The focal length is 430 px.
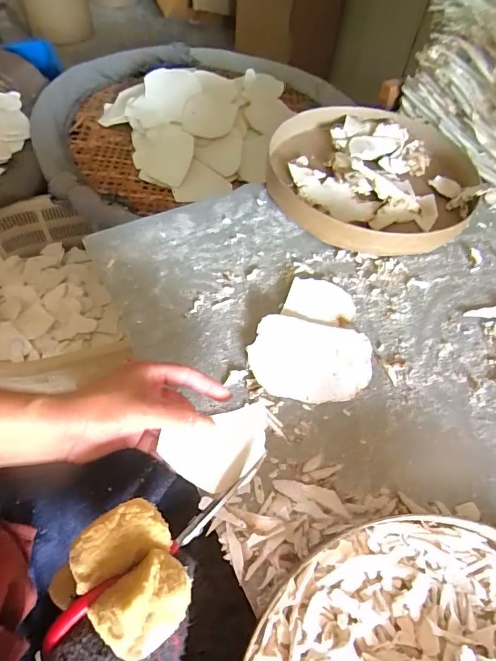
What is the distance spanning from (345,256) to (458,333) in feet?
0.539

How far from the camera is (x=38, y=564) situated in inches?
15.07

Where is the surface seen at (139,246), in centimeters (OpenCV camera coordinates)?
(-13.7, -10.5, 54.1)

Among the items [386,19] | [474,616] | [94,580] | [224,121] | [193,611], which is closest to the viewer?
[94,580]

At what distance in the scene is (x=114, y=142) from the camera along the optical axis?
1093mm

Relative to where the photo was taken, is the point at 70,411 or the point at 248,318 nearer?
the point at 70,411

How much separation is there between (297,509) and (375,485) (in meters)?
0.077

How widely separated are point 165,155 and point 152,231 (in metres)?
0.555

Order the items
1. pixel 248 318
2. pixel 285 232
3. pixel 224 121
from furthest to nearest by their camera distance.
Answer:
pixel 224 121 > pixel 285 232 > pixel 248 318

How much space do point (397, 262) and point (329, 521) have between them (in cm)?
33.1

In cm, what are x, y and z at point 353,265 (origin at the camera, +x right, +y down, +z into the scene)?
(13.3, -8.3, 54.4)

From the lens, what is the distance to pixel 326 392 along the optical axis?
1.426ft

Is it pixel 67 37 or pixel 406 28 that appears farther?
pixel 67 37

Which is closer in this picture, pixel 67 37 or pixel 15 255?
pixel 15 255

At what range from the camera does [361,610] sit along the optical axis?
0.321 m

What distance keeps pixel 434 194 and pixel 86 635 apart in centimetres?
62.8

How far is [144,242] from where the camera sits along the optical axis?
1.793ft

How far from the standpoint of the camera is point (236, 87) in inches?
43.87

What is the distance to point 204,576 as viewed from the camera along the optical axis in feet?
2.425

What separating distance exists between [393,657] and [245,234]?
45.5cm

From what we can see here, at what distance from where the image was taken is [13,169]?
3.309 ft

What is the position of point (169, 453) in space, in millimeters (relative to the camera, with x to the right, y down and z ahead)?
(-62, 98, 339)

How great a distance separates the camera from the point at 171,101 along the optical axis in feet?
3.620
